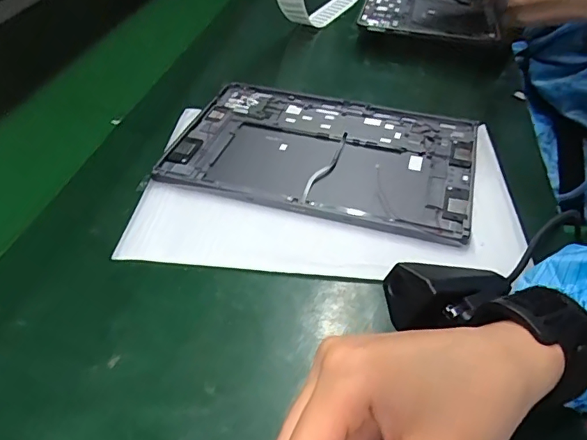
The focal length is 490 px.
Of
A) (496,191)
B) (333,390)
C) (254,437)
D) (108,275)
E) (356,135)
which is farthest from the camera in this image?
(356,135)

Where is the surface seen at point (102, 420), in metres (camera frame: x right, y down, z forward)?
(-0.102, 0.106, 0.264)

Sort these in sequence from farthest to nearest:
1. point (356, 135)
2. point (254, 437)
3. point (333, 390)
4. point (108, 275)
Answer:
point (356, 135) > point (108, 275) > point (254, 437) > point (333, 390)

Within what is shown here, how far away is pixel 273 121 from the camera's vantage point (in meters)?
0.467

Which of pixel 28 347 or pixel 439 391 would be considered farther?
pixel 28 347

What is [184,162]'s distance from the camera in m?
0.416

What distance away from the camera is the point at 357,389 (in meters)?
0.167

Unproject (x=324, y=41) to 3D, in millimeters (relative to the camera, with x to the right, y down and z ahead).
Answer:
(38, -221, 608)

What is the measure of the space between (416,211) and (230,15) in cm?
38.6

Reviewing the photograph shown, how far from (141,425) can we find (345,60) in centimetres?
48.2

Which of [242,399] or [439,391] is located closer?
[439,391]

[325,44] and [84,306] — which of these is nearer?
[84,306]

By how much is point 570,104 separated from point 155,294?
55.7cm

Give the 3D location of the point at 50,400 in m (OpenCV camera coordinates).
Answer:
(-0.133, 0.099, 0.272)

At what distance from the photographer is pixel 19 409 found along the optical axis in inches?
10.58

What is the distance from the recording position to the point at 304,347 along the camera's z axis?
0.967 feet

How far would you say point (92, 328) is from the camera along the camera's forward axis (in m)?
0.301

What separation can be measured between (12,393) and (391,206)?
27.2 centimetres

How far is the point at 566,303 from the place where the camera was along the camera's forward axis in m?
0.215

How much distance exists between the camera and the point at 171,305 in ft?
1.032

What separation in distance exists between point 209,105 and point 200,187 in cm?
12.2

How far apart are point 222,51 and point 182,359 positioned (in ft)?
1.465

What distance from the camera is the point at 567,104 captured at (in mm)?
610
